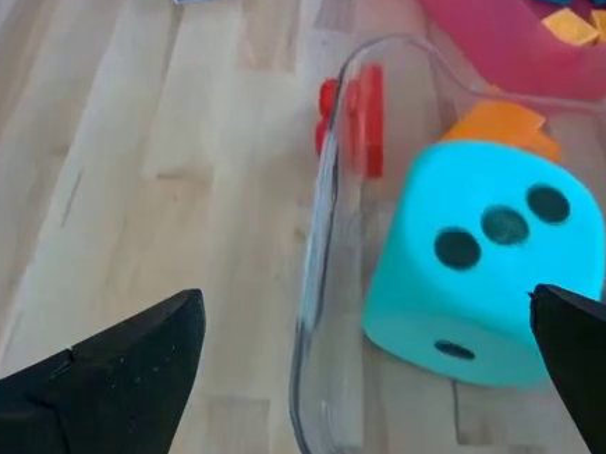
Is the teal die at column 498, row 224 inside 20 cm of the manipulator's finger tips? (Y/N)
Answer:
Y.
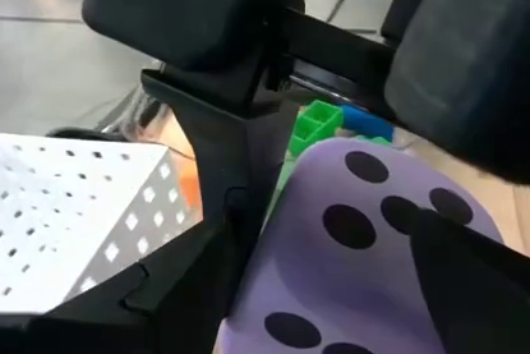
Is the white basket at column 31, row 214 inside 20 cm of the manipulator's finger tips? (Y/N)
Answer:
N.
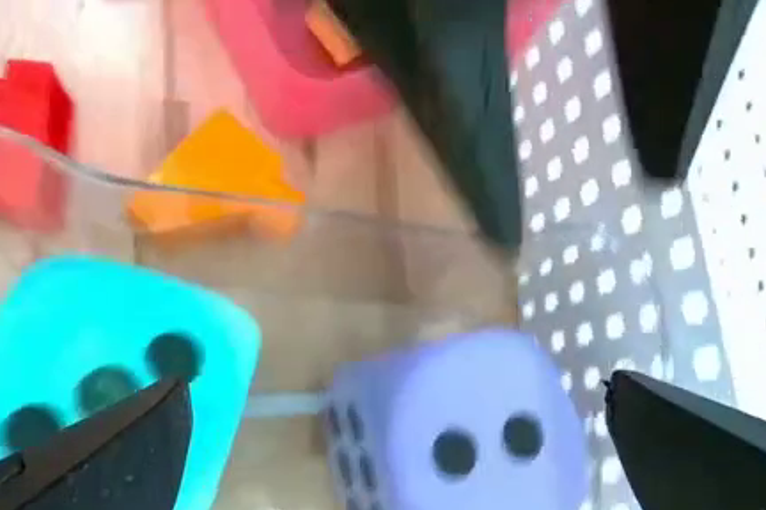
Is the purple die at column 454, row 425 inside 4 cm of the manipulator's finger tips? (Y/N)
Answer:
N.
